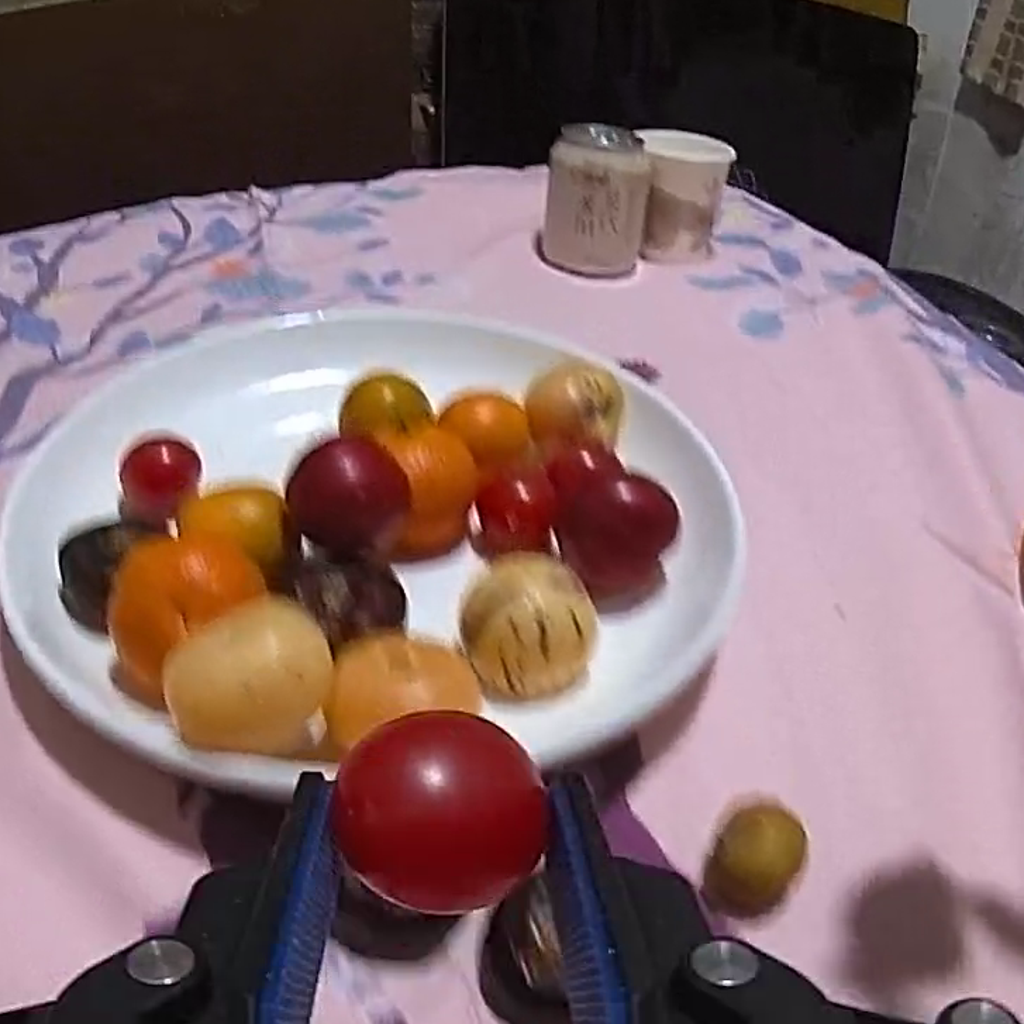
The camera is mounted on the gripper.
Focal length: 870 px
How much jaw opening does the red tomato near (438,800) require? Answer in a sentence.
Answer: The real width of the red tomato near (438,800) is roughly 29 mm.
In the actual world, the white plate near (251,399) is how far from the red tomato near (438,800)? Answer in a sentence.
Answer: The actual distance between the white plate near (251,399) and the red tomato near (438,800) is close to 291 mm.
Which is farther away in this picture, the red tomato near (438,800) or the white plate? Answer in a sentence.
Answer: Between the white plate and the red tomato near (438,800), the one that lies farther from the camera is the white plate.
